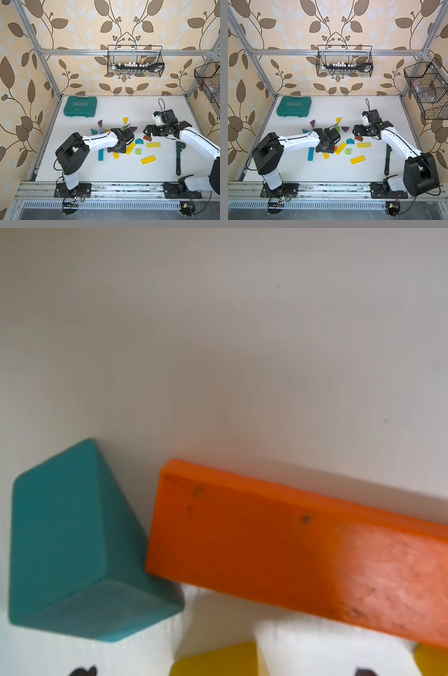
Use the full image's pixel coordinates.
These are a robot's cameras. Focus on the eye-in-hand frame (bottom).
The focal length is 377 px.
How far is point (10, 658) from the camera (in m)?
0.129
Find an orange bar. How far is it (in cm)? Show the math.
Pixel: (316, 553)
Opposite edges: (306, 613), (334, 498)
Apparent size = √((334 − 306)² + (613 − 498)²) = 118 px
Actual size ≈ 3.0 cm
Depth = focal length × actual size ÷ apparent size = 377 × 3.0 ÷ 118 = 9.6 cm
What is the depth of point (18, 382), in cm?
10.6
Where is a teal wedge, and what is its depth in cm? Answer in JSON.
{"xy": [76, 543], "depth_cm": 9.3}
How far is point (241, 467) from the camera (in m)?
0.107
